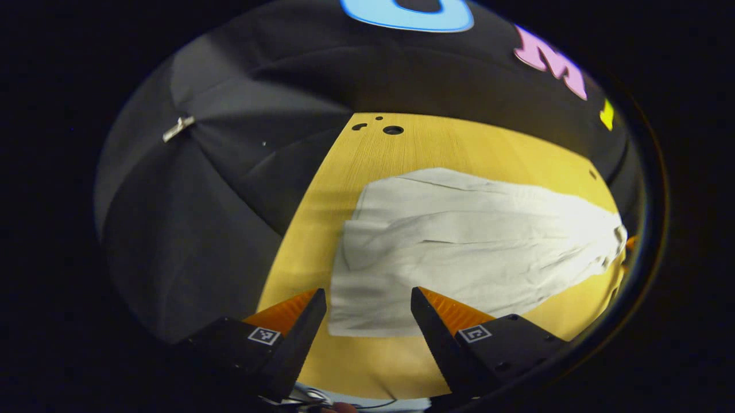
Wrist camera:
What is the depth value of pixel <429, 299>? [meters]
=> 0.111 meters
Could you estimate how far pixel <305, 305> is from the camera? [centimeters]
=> 10.6 centimeters
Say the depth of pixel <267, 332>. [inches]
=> 2.3 inches
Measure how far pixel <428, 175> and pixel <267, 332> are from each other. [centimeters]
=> 31.2 centimeters
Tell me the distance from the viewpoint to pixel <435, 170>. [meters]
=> 0.303 meters
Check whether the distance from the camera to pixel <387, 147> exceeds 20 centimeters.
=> Yes
